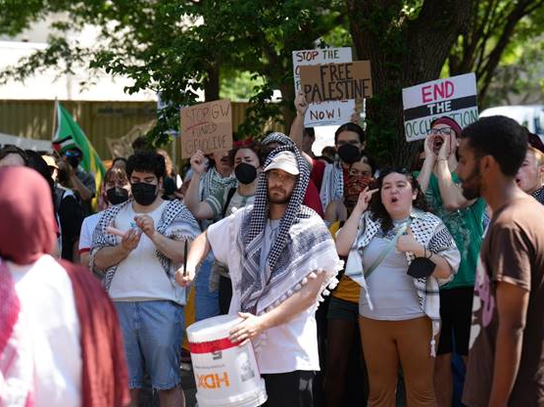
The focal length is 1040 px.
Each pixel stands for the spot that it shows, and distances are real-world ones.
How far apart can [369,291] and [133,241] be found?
141 cm

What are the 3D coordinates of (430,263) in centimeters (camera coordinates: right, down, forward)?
(91, 34, 591)

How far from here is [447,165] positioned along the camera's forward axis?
6.64 metres

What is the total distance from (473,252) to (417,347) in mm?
816

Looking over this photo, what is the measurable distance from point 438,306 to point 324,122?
9.32 feet

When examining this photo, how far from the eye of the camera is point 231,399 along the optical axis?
4.85 m

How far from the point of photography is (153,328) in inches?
239

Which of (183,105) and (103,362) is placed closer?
(103,362)

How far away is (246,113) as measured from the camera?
942 centimetres

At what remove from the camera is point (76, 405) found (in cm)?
350

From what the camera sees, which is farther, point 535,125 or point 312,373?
point 535,125

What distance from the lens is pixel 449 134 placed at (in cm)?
685

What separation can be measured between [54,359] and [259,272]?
1918mm

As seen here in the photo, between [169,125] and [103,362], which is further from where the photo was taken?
[169,125]

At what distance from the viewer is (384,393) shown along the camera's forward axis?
20.4ft

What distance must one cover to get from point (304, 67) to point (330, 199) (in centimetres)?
143

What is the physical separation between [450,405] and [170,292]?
1.98m

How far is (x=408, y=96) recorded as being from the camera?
27.0ft

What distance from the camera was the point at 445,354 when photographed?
6580 mm

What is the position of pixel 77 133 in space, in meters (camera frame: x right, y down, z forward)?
(-2.32, -0.84, 12.43)

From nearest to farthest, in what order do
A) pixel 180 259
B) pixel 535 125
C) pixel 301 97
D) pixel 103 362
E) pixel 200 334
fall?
1. pixel 103 362
2. pixel 200 334
3. pixel 180 259
4. pixel 301 97
5. pixel 535 125

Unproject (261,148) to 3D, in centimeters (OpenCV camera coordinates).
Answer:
(-7, -38, 702)

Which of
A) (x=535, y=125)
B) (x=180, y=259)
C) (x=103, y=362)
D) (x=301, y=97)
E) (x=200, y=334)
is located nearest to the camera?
(x=103, y=362)
